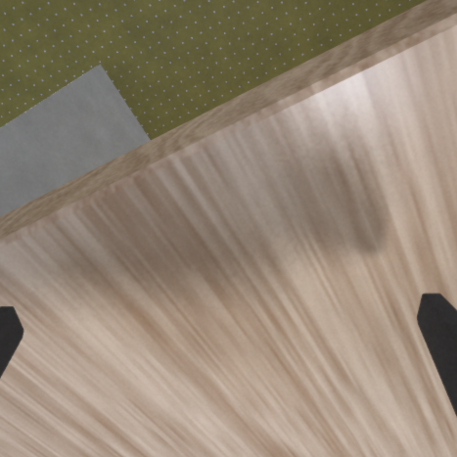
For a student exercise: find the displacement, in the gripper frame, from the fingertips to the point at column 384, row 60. 4.1 cm right, 5.6 cm up and 2.6 cm forward from the fingertips.
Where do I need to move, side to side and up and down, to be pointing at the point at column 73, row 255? You'd go 4.5 cm left and 0.3 cm up.
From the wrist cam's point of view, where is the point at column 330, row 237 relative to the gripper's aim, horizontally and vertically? Slide 3.1 cm right and 0.6 cm up.
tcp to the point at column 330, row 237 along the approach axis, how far Close to 2.5 cm.
